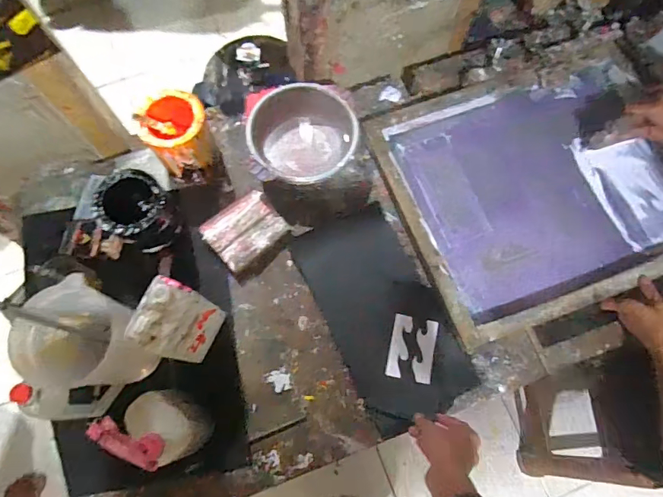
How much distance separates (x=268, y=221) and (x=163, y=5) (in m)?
1.504

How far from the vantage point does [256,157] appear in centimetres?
80.3

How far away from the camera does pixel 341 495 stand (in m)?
1.279

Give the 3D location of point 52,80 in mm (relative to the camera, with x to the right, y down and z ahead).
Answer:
(-483, -291, 786)

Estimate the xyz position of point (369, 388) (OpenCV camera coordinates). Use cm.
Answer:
(6.4, 23.3, 75.4)

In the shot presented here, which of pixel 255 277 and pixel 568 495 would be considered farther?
pixel 568 495

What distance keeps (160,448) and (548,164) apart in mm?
835

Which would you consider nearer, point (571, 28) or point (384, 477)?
point (571, 28)

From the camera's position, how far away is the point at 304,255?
32.61 inches

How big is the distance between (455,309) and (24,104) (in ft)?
2.674

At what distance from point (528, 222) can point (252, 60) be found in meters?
0.989

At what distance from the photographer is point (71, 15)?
5.679 ft

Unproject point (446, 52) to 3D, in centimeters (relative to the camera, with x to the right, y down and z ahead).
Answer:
(27.6, -46.9, 108.6)

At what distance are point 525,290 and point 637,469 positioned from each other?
42.3 cm

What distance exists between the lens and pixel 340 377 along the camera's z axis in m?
0.769

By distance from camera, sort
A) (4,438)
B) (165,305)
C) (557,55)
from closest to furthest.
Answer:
(165,305) < (557,55) < (4,438)

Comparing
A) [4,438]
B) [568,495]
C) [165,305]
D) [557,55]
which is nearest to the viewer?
[165,305]

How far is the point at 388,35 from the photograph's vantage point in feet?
3.143

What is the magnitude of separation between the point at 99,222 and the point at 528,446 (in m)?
1.225

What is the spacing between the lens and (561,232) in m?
0.844

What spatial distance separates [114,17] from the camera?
1.798 metres

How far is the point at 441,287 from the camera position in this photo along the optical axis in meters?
0.769

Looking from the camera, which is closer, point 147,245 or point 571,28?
point 147,245
